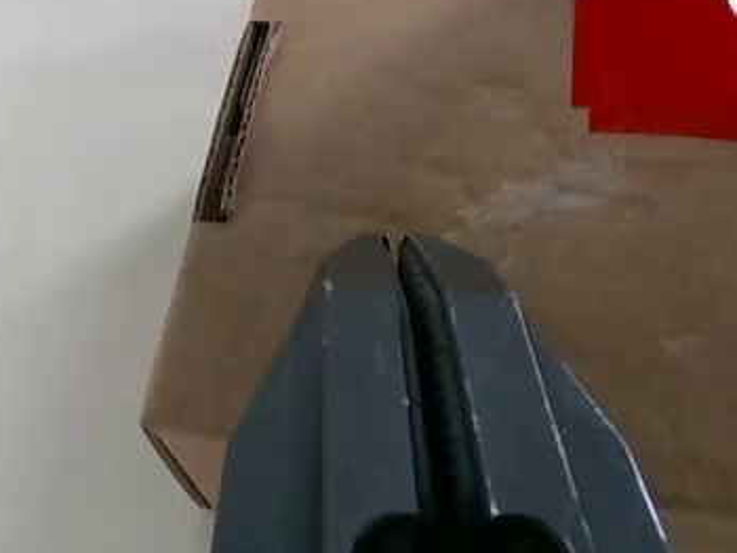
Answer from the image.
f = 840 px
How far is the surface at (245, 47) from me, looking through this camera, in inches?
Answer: The camera is 4.8 inches from the surface at (245, 47).
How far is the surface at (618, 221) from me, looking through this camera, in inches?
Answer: The camera is 4.1 inches from the surface at (618, 221).
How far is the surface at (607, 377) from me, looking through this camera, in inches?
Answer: The camera is 3.8 inches from the surface at (607, 377).
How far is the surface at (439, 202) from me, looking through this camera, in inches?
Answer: The camera is 4.2 inches from the surface at (439, 202).
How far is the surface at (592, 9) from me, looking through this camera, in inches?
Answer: The camera is 4.7 inches from the surface at (592, 9).
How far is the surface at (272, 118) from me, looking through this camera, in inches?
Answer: The camera is 4.5 inches from the surface at (272, 118).
